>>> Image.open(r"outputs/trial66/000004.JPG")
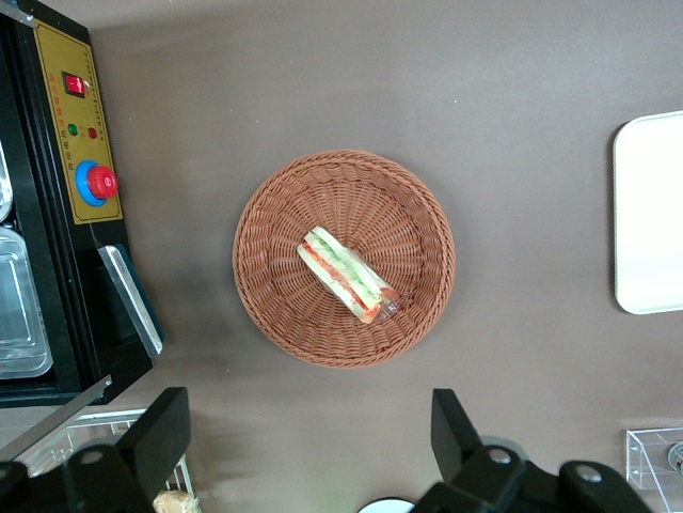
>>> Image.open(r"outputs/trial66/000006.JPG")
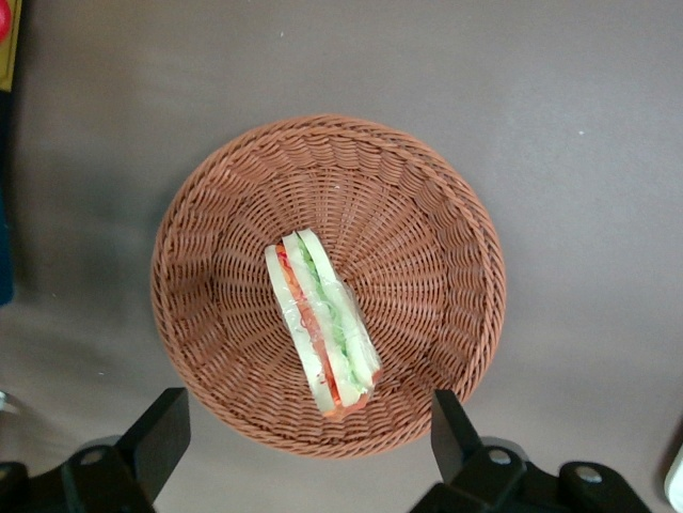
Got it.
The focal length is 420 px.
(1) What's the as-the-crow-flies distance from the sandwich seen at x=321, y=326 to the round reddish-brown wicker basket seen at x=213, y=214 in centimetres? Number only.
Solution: 14.3
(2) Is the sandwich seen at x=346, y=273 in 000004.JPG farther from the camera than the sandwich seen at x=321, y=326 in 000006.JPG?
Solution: yes
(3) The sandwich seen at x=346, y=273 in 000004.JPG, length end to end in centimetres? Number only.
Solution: 16.3
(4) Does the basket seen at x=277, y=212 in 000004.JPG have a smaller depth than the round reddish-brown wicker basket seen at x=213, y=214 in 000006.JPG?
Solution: no
